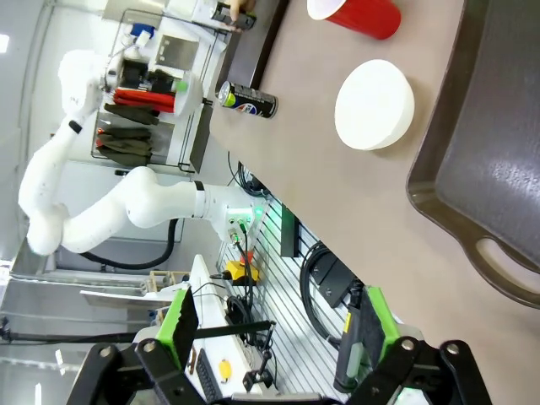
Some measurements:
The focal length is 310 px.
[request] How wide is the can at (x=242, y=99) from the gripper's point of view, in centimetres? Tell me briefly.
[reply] In reality, the can at (x=242, y=99) is 4.9 cm wide.
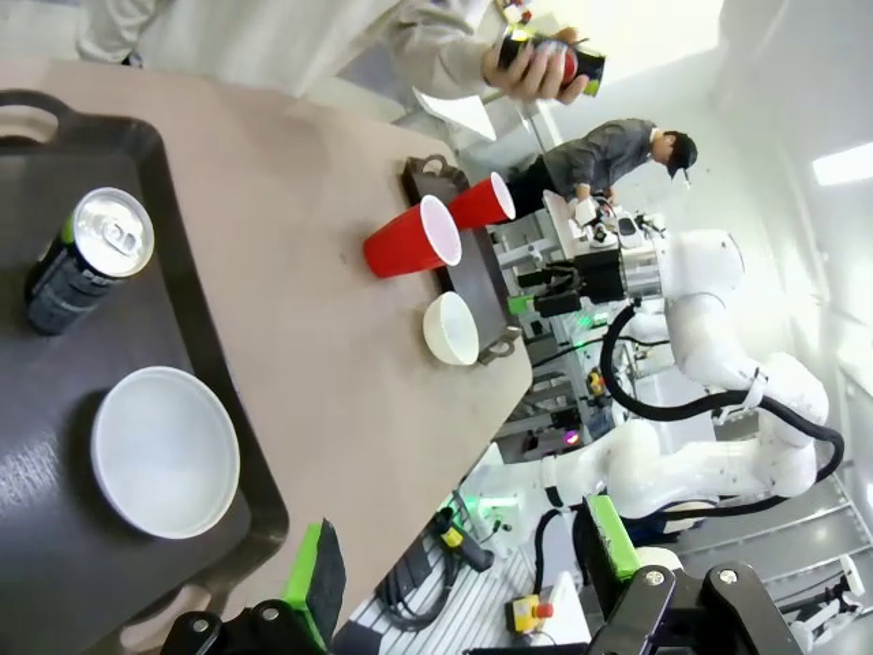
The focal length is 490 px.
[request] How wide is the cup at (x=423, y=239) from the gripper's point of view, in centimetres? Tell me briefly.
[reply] In reality, the cup at (x=423, y=239) is 8.2 cm wide.
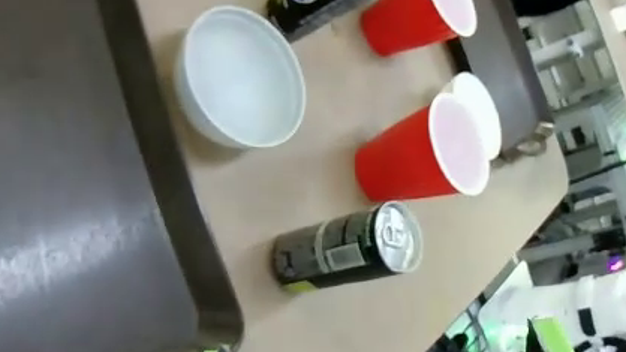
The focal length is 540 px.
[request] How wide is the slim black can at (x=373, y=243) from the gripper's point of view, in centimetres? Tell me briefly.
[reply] In reality, the slim black can at (x=373, y=243) is 5.0 cm wide.
